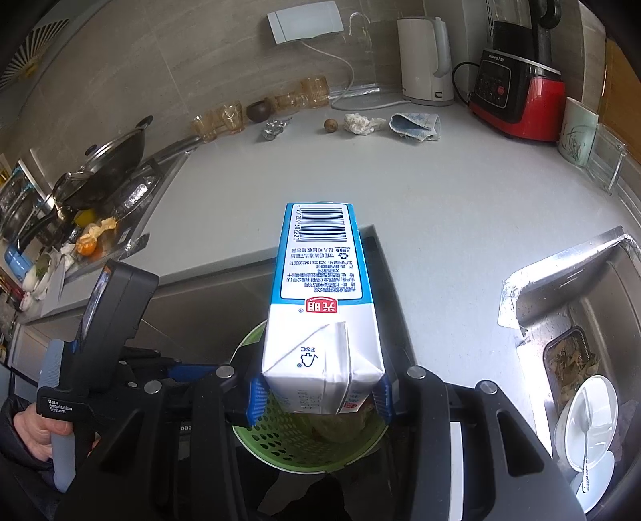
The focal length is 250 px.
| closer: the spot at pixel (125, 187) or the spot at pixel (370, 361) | The spot at pixel (370, 361) |
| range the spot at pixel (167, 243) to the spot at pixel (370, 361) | 15 in |
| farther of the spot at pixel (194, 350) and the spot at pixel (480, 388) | The spot at pixel (194, 350) |
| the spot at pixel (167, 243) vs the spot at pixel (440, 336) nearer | The spot at pixel (440, 336) |
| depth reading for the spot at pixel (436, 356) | 7 in |
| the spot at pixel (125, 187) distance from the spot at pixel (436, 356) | 31 in |
